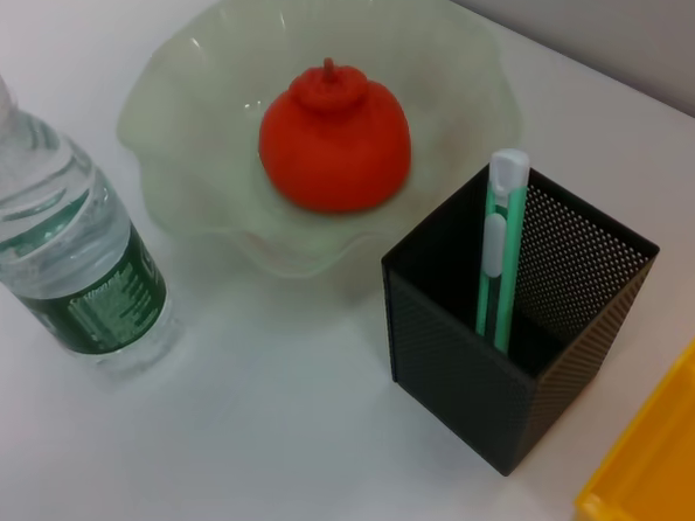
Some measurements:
distance from camera to the point at (x=200, y=321): 0.383 m
depth of the point at (x=229, y=395): 0.358 m
the point at (x=481, y=36) range from camera: 0.409 m
